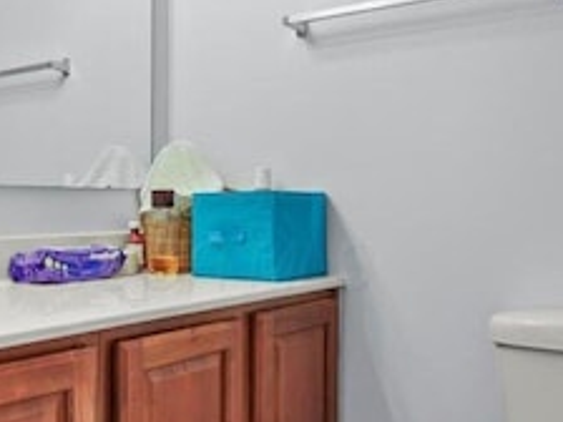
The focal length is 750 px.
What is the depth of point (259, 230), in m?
1.695
